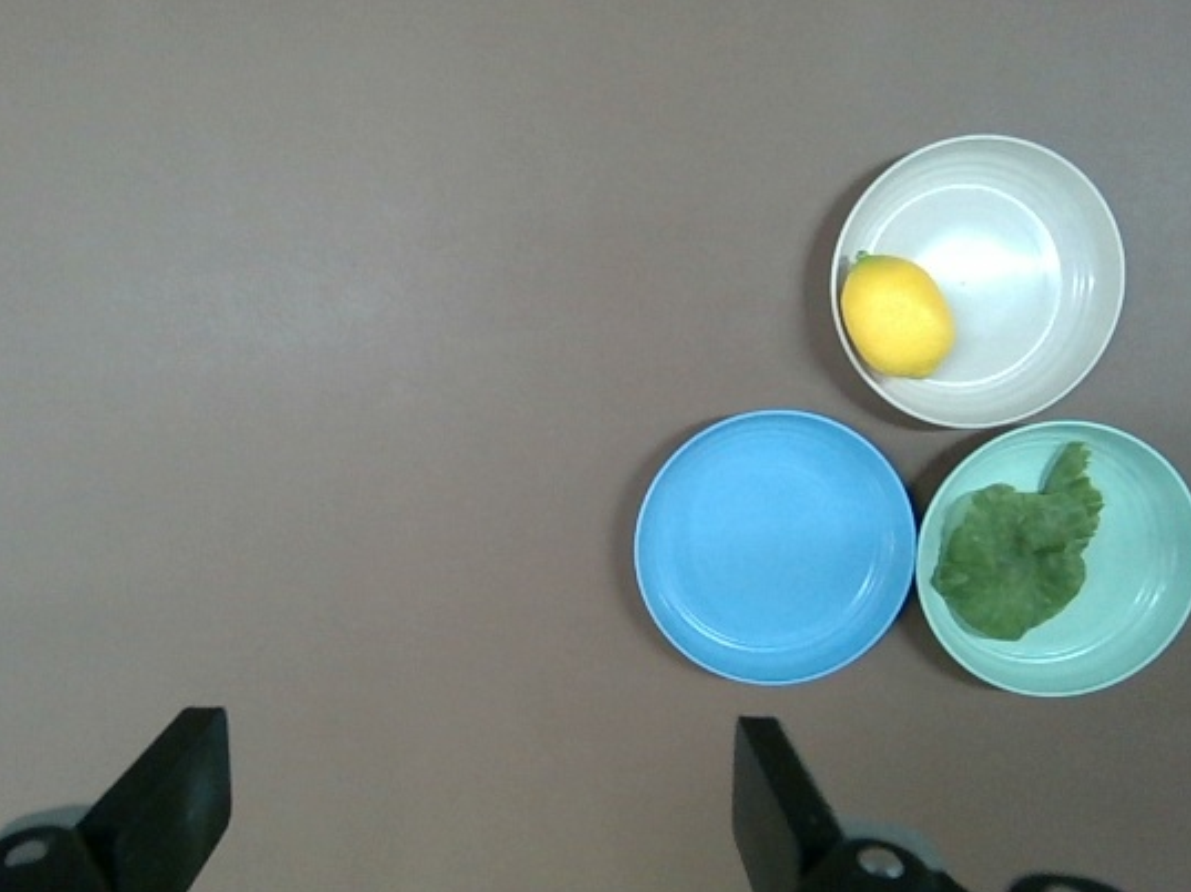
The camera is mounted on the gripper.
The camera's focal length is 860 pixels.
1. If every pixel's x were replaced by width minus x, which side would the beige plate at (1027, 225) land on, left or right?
left
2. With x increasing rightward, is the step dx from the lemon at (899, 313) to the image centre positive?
no
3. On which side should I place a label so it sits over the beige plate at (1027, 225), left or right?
right
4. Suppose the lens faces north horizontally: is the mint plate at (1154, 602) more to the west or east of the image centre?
east
